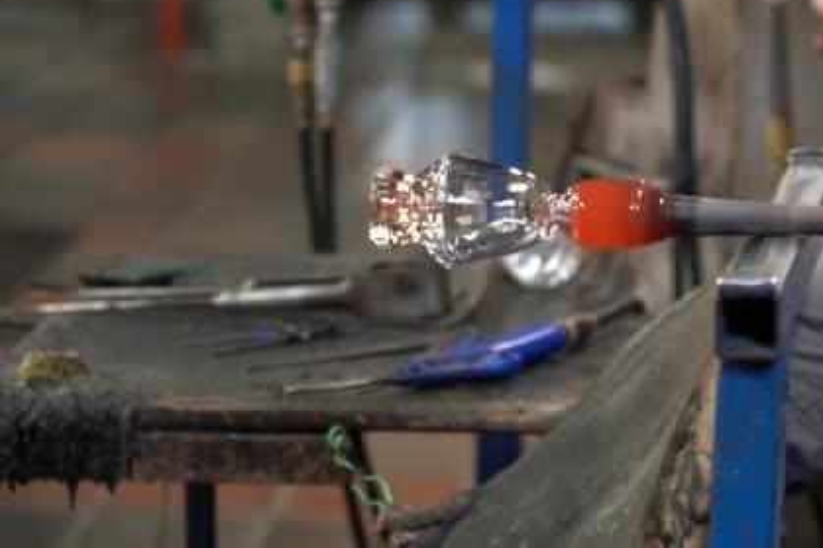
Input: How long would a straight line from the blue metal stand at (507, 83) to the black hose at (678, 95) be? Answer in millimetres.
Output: 203 millimetres
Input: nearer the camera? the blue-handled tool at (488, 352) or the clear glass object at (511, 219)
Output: The clear glass object
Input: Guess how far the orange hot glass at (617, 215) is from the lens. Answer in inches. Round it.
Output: 80 inches
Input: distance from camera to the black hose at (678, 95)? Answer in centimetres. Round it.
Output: 306 centimetres
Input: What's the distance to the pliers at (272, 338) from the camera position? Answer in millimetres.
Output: 2666 millimetres
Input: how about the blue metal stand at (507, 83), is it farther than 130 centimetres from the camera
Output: Yes
